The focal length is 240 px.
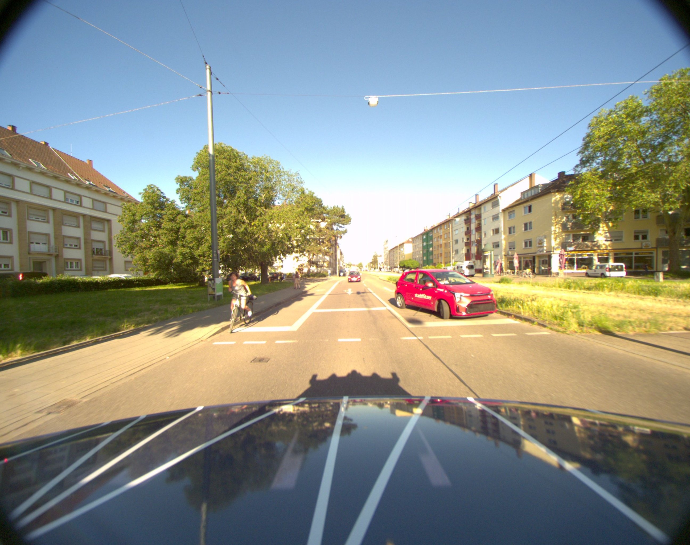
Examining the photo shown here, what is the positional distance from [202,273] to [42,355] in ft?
76.9

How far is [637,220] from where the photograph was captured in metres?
32.5

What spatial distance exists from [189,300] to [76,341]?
8.46 meters

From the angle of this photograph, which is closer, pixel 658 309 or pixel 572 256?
pixel 658 309

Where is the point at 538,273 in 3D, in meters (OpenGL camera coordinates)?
(30.81, 0.29, -38.83)

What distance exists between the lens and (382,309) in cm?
1016

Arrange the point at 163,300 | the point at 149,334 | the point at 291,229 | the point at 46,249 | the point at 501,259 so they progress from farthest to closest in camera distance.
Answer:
1. the point at 501,259
2. the point at 46,249
3. the point at 291,229
4. the point at 163,300
5. the point at 149,334

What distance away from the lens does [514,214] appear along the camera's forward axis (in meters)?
44.3

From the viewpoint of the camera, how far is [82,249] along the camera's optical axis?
35436 mm

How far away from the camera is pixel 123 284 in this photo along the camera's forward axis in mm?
23823

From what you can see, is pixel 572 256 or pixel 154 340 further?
pixel 572 256

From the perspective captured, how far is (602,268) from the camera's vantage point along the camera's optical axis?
29.5m

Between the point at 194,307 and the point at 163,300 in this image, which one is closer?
the point at 194,307

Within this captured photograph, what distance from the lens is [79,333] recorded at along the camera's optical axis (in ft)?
21.1

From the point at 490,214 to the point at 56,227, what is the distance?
2797 inches

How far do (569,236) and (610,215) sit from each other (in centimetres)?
525

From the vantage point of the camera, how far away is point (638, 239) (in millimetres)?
32675

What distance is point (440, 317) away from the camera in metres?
7.77

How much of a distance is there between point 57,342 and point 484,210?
61.8 meters

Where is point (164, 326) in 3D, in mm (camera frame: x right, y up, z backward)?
(-5397, -1519, -7206)

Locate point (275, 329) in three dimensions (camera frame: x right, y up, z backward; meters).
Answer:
(-2.12, -1.62, -7.29)

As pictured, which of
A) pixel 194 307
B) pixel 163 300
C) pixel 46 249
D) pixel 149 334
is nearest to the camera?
pixel 149 334

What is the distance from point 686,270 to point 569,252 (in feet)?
35.7
